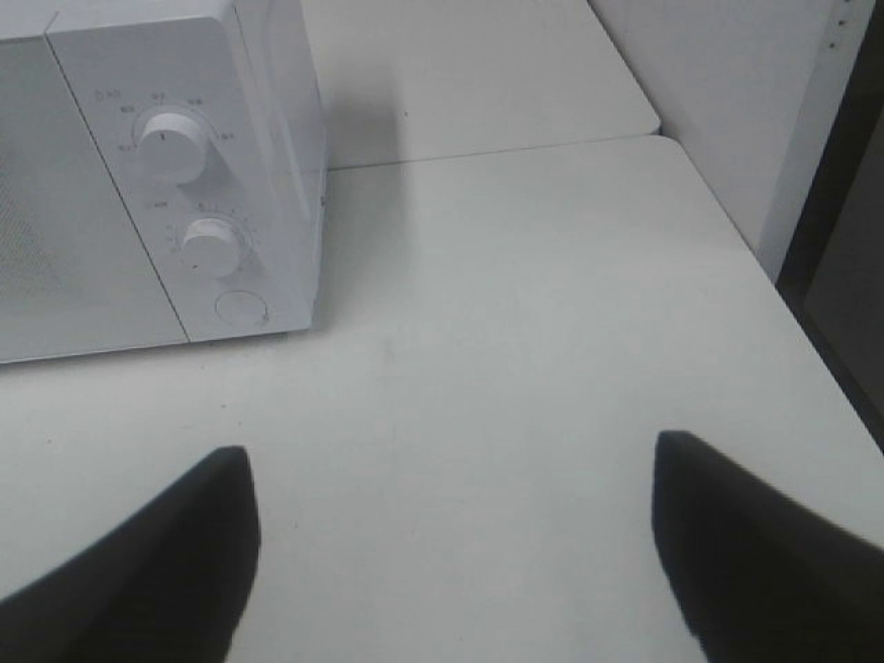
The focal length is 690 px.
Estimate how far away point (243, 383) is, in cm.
50.6
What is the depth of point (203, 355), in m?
0.526
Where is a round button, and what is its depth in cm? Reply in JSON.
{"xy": [173, 141], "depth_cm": 38.5}
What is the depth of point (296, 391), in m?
0.500
